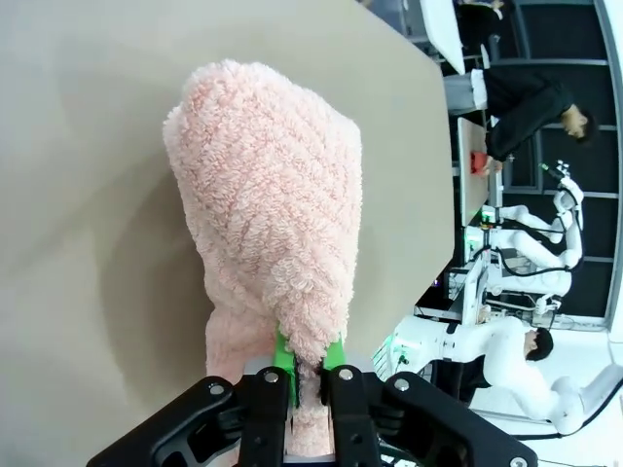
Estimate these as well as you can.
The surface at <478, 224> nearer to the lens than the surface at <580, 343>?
yes
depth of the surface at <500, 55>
350 centimetres
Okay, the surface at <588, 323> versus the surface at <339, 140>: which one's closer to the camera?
the surface at <339, 140>
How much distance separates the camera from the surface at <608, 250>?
320 centimetres
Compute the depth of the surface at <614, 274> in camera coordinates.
325 centimetres
